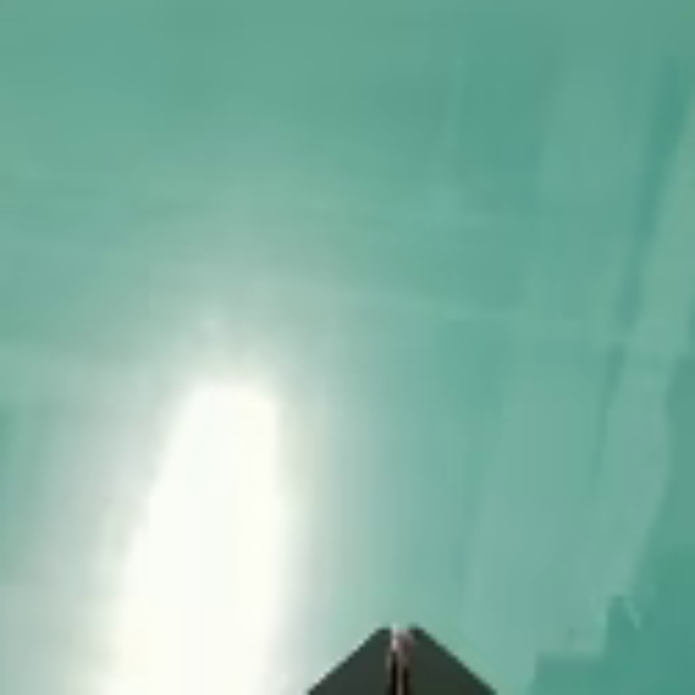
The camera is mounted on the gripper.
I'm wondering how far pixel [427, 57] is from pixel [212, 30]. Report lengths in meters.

roughly 0.079 m

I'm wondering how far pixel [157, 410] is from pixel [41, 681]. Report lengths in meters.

roughly 0.104 m

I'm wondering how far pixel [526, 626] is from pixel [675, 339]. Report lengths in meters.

roughly 0.105 m

